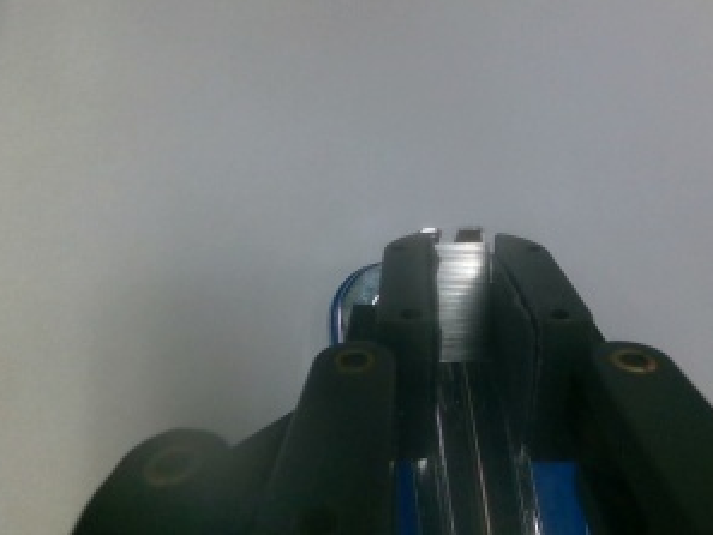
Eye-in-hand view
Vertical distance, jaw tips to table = 3.7 centimetres
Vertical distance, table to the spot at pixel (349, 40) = 0.0 centimetres
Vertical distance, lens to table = 14.2 centimetres
